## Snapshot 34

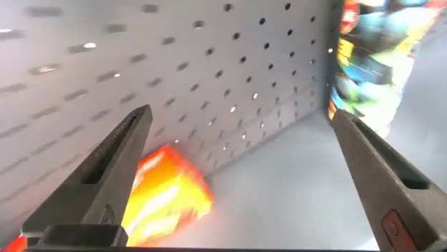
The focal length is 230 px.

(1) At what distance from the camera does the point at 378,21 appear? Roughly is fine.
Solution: Roughly 164 mm from the viewpoint.
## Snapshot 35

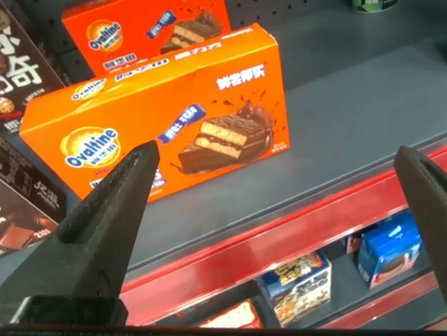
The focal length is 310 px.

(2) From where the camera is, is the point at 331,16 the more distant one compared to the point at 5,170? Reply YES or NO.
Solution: YES
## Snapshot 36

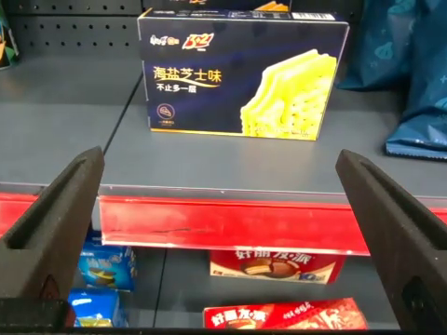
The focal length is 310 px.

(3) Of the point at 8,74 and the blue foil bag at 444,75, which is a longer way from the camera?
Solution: It's the point at 8,74.
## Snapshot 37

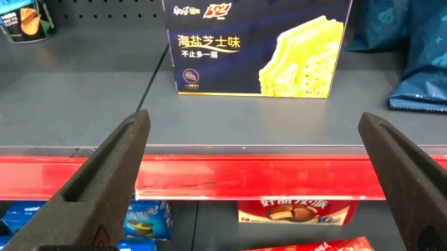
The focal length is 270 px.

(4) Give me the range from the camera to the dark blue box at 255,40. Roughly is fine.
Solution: Roughly 282 mm from the viewpoint.
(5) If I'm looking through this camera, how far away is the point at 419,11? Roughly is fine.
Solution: About 314 mm.
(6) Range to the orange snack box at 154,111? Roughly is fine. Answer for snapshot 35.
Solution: Approximately 215 mm.
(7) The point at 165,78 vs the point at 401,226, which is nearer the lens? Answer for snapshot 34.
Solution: the point at 401,226
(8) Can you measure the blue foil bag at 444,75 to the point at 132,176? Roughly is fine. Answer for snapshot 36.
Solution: roughly 297 mm
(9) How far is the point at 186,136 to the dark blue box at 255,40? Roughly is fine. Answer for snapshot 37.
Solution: It comes to 122 mm.
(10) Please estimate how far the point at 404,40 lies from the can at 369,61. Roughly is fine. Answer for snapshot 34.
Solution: About 26 mm apart.
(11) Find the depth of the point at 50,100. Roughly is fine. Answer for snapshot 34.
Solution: Approximately 160 mm.
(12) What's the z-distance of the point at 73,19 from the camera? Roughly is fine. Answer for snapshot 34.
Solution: Estimated at 136 mm.
